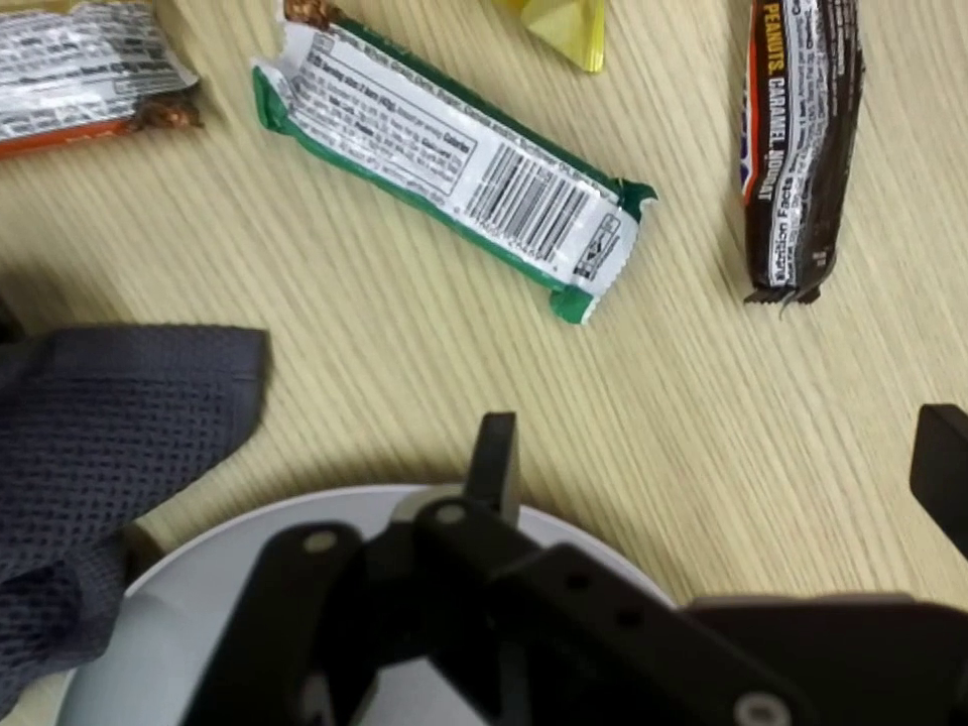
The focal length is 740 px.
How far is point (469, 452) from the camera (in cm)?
27.0
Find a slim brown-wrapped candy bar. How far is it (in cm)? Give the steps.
Pixel: (802, 151)
Edges: (740, 145), (851, 156)
Size in the image = √((851 − 740)² + (156 − 145)²) = 112 px
Real size ≈ 3.6 cm
Distance from the camera = focal length × real size ÷ size in the image = 740 × 3.6 ÷ 112 = 23.8 cm
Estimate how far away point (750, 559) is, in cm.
28.5
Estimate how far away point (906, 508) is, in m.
0.28
